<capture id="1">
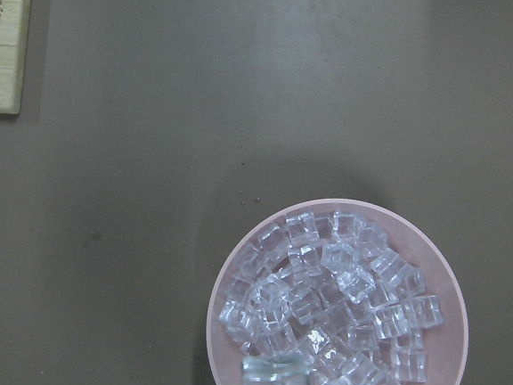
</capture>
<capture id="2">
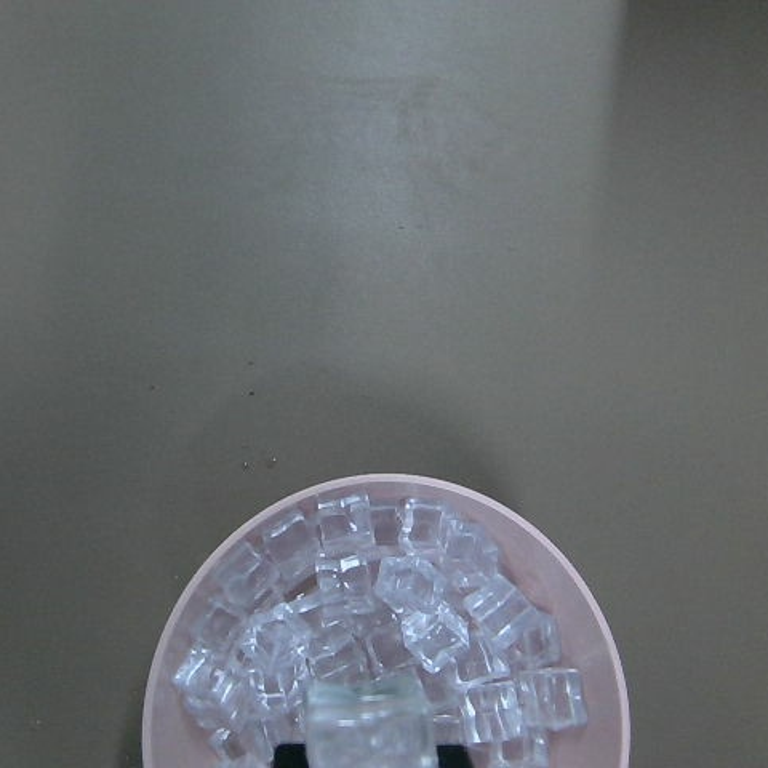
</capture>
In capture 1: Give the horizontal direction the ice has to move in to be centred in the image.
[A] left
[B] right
[A] left

